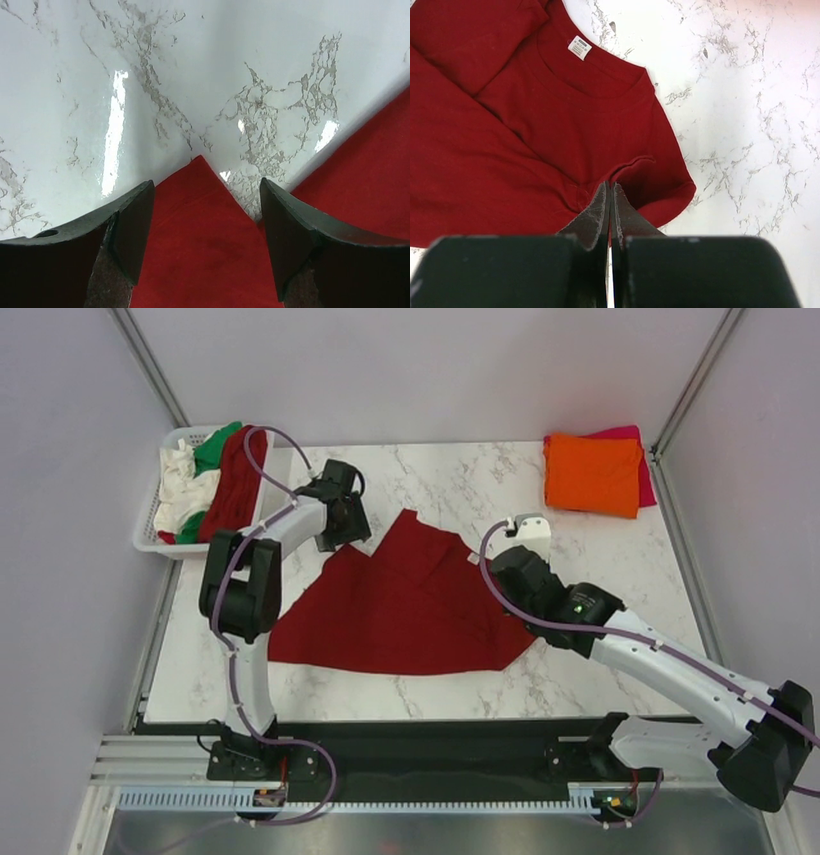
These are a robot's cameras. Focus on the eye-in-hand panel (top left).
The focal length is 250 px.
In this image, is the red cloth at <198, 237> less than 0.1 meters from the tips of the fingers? yes
